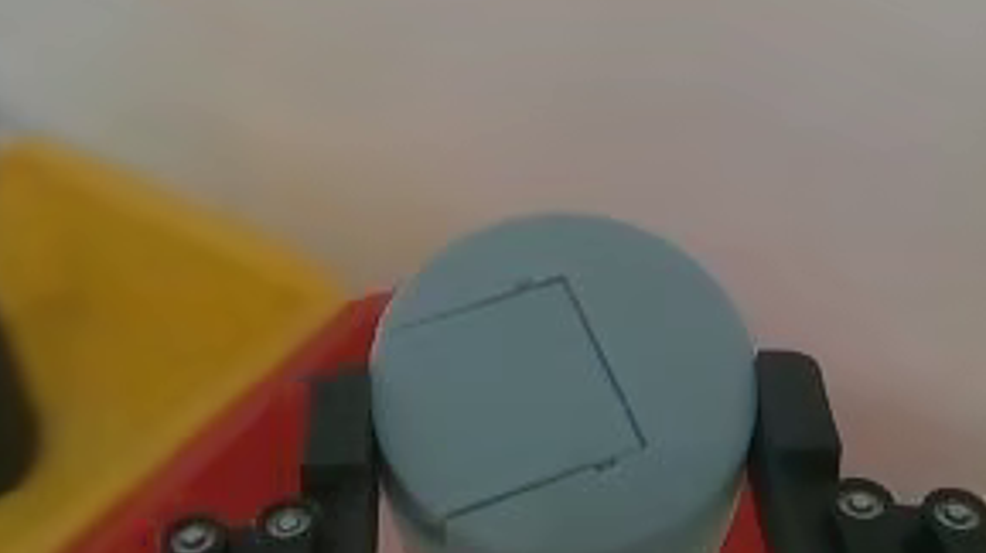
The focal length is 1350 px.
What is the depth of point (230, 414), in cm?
36.3
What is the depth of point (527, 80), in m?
0.491
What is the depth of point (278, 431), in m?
0.365
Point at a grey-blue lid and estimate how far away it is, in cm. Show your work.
Pixel: (554, 397)
Edges: (373, 421), (755, 421)
Apparent size = 755 − 373 = 382 px
Actual size ≈ 4.5 cm
Depth = focal length × actual size / apparent size = 1350 × 4.5 / 382 = 15.9 cm
